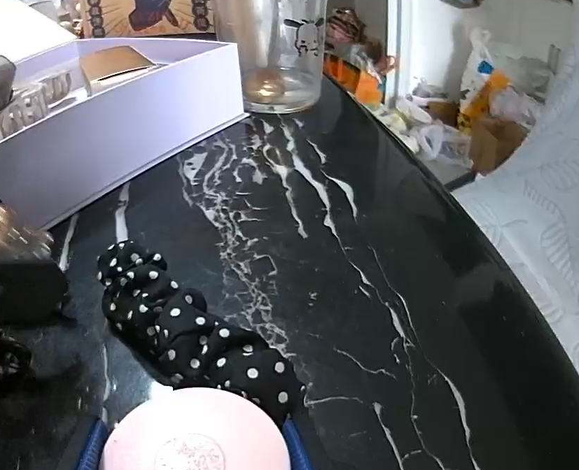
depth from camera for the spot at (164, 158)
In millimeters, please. That's 262 millimeters.
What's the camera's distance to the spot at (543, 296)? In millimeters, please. Its depth is about 547 millimeters.
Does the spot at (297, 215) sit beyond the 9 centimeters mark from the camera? yes
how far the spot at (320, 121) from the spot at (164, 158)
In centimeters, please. The distance is about 11.7 centimeters.
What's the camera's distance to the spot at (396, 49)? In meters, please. Maybe 1.919 meters.
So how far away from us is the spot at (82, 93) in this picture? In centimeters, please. Looks like 38.4 centimeters.
